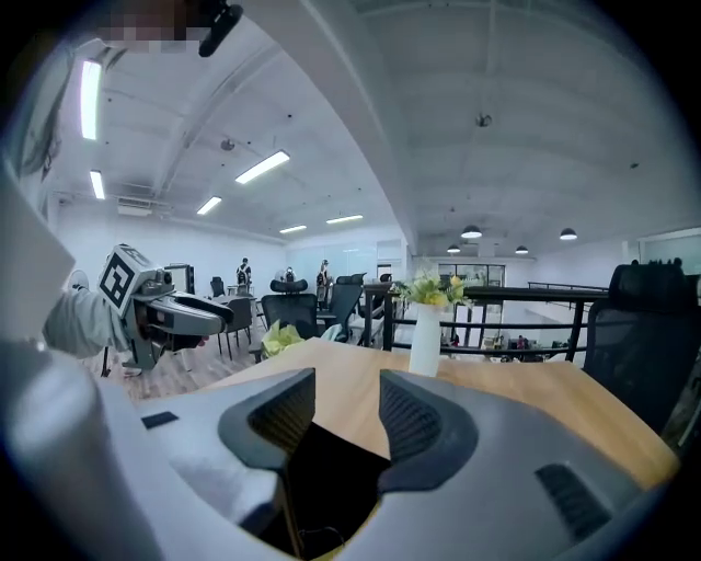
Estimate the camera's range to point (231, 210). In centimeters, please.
457.5 cm

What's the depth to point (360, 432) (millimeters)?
272 mm

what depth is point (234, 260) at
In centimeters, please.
503.8 cm

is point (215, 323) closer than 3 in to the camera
nope

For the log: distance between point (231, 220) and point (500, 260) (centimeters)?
984.2 cm

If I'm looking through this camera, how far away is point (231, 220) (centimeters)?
474.0 cm

